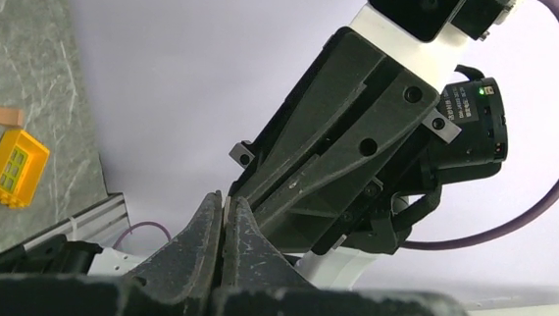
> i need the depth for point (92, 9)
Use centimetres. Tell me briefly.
Along the camera's viewing axis, point (92, 9) is 78.4 centimetres out.
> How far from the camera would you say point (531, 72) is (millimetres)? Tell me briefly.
The estimated depth of point (531, 72) from the camera is 726 millimetres.
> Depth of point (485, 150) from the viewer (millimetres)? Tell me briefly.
Along the camera's viewing axis, point (485, 150) is 274 millimetres out.
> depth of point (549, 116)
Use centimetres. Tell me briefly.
The distance between the lens and point (549, 116) is 74.1 centimetres.
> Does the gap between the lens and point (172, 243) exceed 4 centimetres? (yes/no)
Yes
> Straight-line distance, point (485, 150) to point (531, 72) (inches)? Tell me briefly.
A straight line from point (485, 150) to point (531, 72) would be 21.7 inches long.
